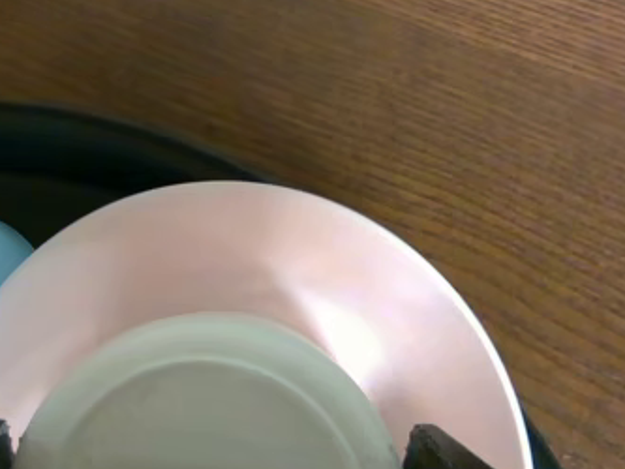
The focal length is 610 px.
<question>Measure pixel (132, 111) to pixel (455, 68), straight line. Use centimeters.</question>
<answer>Estimated: 10.4cm.</answer>
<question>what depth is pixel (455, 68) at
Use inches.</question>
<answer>Close to 8.0in.</answer>
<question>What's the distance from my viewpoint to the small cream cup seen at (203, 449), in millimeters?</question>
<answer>80mm or so.</answer>
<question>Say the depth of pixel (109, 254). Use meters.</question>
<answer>Somewhere near 0.126m.</answer>
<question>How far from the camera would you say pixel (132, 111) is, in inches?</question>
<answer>The depth is 7.5in.</answer>
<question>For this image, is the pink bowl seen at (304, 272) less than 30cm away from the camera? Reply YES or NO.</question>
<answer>YES</answer>
